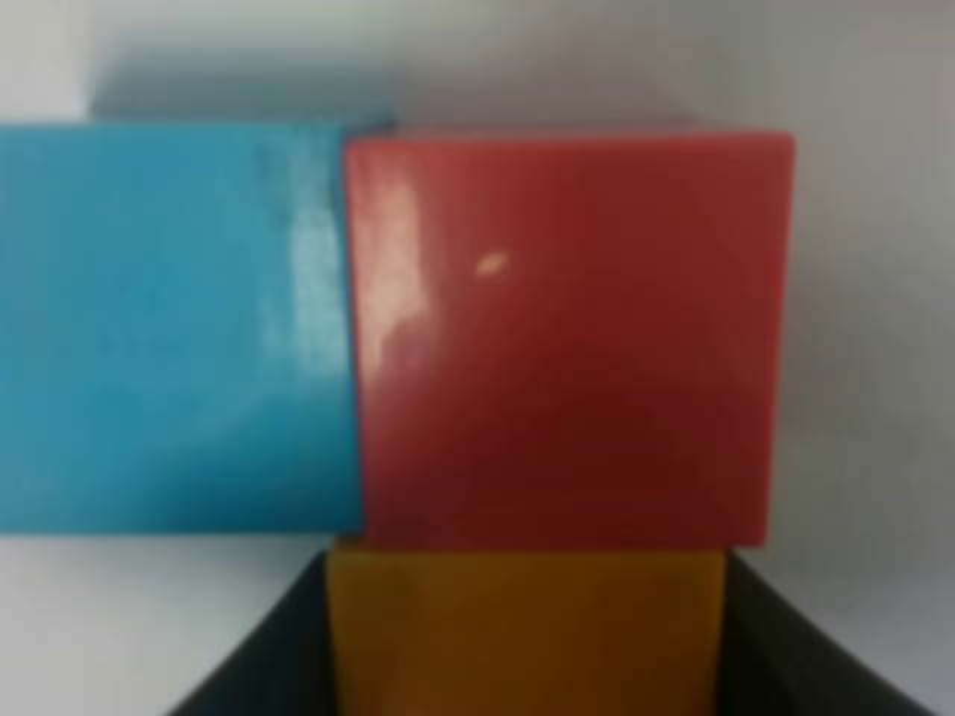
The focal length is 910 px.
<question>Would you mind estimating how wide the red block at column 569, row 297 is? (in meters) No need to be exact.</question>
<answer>around 0.05 meters</answer>
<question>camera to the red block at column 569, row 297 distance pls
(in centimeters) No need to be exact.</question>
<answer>around 10 centimeters</answer>
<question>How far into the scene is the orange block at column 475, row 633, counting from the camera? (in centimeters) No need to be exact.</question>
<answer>around 11 centimeters</answer>
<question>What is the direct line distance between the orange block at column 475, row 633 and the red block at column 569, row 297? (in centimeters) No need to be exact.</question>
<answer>around 4 centimeters</answer>
